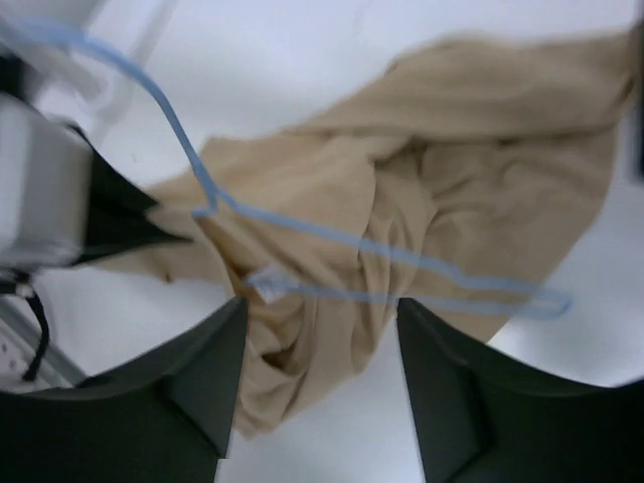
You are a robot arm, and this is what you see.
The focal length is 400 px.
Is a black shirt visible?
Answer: No.
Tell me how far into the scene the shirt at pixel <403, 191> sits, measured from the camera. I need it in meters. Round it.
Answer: Its depth is about 0.33m.
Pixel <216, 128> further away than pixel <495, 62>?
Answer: Yes.
